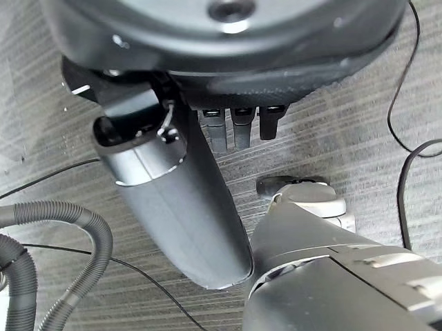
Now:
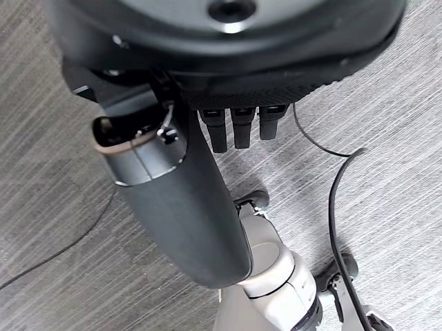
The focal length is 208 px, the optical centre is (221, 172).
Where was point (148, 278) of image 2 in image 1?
hidden
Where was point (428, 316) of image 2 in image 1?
out of view
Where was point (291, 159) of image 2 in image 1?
[365, 161]
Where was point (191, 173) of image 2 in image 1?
on the gripper
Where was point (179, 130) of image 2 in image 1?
on the gripper
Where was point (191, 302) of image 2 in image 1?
hidden
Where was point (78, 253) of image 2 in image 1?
hidden
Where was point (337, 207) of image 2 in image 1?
[390, 224]
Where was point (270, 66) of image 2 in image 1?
on the gripper
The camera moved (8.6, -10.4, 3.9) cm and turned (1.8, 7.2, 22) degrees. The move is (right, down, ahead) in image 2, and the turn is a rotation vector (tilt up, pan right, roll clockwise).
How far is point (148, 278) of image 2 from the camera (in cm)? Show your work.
Match in image 1: hidden, so can't triangulate
Estimated depth ≈ 62.6 cm
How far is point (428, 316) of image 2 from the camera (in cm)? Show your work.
Match in image 1: out of view, so can't triangulate
Estimated depth ≈ 59.5 cm
